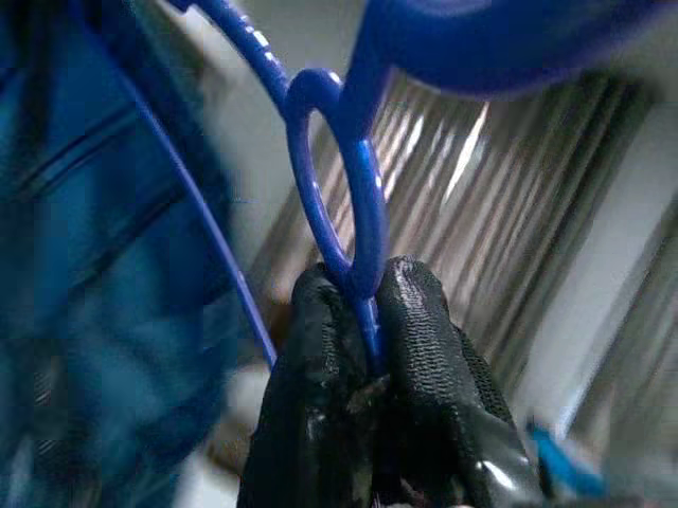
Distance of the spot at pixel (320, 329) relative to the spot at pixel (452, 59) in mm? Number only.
46
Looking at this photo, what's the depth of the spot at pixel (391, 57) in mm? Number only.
67
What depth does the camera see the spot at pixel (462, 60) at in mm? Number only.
64
